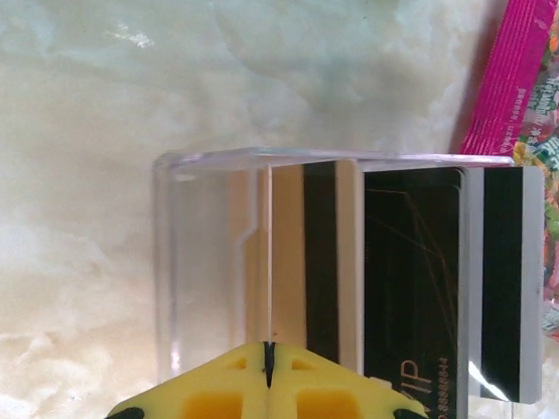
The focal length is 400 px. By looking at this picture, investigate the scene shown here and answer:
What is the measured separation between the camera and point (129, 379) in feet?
0.463

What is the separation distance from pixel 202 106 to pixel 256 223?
0.051 metres

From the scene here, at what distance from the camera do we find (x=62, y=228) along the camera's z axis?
130 mm

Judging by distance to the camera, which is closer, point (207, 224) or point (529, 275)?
point (529, 275)

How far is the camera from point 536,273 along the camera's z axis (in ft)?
0.430

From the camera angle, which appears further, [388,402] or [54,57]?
[54,57]

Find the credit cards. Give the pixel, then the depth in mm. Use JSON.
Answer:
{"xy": [414, 292], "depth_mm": 128}

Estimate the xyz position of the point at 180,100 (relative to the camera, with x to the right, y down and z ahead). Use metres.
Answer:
(-0.038, -0.041, 0.150)

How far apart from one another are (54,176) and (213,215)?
5.7 centimetres

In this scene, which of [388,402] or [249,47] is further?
[249,47]

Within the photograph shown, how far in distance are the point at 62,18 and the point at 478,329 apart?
176 millimetres

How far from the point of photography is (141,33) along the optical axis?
0.468ft

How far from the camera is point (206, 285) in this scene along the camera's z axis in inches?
6.10

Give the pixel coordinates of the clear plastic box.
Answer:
[197, 272]

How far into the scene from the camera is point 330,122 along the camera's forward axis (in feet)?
0.607

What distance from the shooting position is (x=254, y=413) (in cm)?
6.2

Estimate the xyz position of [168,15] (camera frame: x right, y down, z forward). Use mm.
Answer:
(-42, -73, 147)

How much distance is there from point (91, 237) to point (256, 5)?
11.4 cm

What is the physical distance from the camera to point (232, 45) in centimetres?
16.0
